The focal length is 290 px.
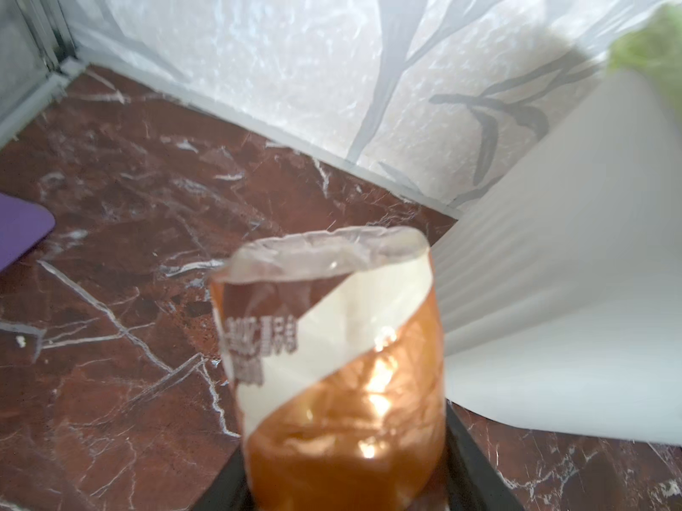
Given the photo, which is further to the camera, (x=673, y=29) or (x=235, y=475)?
(x=673, y=29)

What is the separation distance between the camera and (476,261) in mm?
261

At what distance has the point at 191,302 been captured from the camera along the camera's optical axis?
0.948ft

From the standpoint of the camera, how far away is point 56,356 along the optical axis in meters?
0.241

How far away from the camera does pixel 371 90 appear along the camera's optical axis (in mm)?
376

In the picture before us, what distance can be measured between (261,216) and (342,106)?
0.608 ft

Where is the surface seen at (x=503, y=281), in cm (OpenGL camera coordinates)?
(12.7, -1.9, -21.5)

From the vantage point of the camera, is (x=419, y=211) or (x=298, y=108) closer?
(x=298, y=108)

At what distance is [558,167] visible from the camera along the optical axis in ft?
0.666

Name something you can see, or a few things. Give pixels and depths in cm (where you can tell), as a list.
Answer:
- white bin (572, 265): 16.4 cm
- brown coffee label (336, 354)

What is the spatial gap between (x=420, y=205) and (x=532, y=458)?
357 millimetres

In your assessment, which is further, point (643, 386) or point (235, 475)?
point (643, 386)

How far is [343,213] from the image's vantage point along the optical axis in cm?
40.0

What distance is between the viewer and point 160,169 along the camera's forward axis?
33.4cm

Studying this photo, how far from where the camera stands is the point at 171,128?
14.20 inches

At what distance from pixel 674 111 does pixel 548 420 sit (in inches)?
9.66

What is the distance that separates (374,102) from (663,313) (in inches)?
14.17

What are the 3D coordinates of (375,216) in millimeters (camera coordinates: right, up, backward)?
(52, 54, -419)
